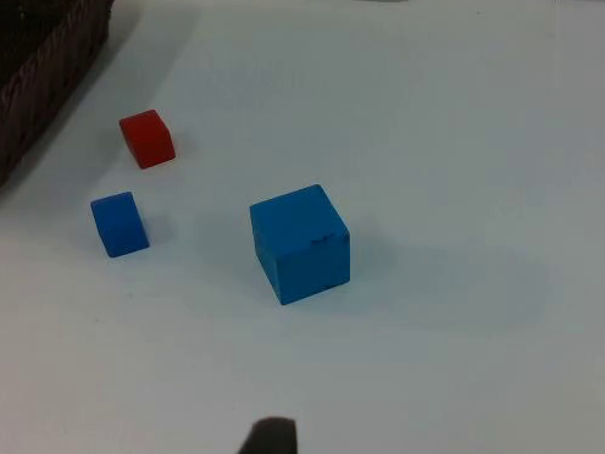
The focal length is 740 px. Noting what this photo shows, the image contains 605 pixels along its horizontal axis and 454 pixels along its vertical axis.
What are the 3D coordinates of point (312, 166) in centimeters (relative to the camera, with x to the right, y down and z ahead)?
(0.8, -4.6, 57.4)

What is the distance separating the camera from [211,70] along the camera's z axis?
0.665 meters

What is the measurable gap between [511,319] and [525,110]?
0.217 meters

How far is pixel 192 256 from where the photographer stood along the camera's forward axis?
0.515m

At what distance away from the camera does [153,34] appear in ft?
2.315

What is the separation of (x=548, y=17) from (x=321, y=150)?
0.280 metres

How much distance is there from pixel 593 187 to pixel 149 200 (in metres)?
0.327

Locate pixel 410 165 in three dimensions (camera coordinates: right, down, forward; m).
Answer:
(0.083, -0.047, 0.571)

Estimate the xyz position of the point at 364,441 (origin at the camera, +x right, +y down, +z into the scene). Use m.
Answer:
(0.035, 0.121, 0.413)

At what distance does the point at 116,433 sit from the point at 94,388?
0.035 metres

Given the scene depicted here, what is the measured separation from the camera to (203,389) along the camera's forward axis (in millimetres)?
441

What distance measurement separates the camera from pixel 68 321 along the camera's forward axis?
48.1cm

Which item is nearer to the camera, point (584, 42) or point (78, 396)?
point (78, 396)

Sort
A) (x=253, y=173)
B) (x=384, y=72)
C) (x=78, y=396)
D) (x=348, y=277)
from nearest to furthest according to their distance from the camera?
1. (x=78, y=396)
2. (x=348, y=277)
3. (x=253, y=173)
4. (x=384, y=72)

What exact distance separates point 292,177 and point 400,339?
167 mm

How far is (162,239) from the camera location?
52.7cm

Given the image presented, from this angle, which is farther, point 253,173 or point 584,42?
point 584,42

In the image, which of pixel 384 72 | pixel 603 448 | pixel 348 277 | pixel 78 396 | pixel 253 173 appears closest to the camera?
pixel 603 448

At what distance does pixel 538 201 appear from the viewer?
53.8 cm

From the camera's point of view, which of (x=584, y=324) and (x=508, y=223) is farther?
(x=508, y=223)

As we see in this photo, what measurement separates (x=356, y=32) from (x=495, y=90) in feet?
0.481

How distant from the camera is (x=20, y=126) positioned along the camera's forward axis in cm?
55.1

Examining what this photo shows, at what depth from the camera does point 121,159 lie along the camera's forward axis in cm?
58.8
